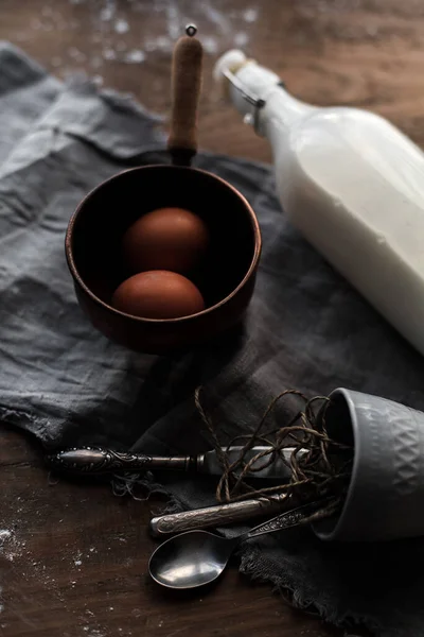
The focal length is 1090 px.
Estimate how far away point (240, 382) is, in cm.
70.3
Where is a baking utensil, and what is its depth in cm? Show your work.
Location: (152, 195)
Opposite edges: (148, 351), (193, 30)
Span in pixels = sqrt((193 - 148)**2 + (351 - 30)**2) = 324 px
Actual span ~ 21.5 cm
Distance = focal length * actual span / span in pixels = 1090 * 21.5 / 324 = 72.3 cm
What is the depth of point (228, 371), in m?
0.703
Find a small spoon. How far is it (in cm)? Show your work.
Location: (212, 551)
Opposite edges: (151, 574), (329, 500)
Span in pixels = sqrt((329 - 151)**2 + (574 - 500)**2) = 193 px
Actual span ~ 11.2 cm
Distance = focal length * actual span / span in pixels = 1090 * 11.2 / 193 = 63.3 cm
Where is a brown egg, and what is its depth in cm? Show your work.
Location: (158, 295)
Opposite edges: (113, 294), (202, 298)
Span in pixels = sqrt((202 - 113)**2 + (298 - 294)**2) = 89 px
Actual span ~ 5.5 cm
Distance = focal length * actual span / span in pixels = 1090 * 5.5 / 89 = 67.4 cm
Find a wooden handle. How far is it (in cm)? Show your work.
Location: (184, 98)
Opposite edges: (180, 165), (190, 26)
Span in pixels = sqrt((190 - 180)**2 + (165 - 26)**2) = 139 px
Actual span ~ 9.1 cm
Distance = focal length * actual span / span in pixels = 1090 * 9.1 / 139 = 71.4 cm
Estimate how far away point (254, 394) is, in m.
0.701
